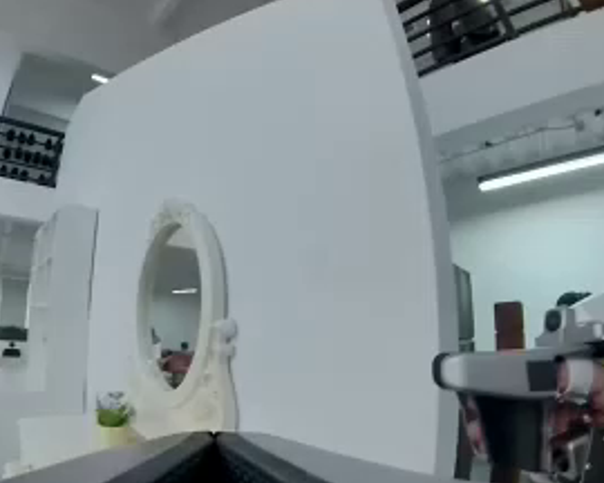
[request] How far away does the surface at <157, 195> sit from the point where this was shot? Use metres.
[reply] 1.382
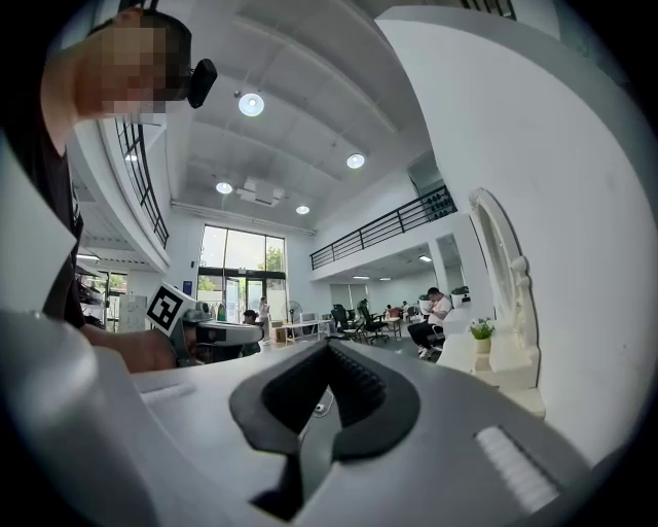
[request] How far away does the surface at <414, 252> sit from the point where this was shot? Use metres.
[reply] 4.339
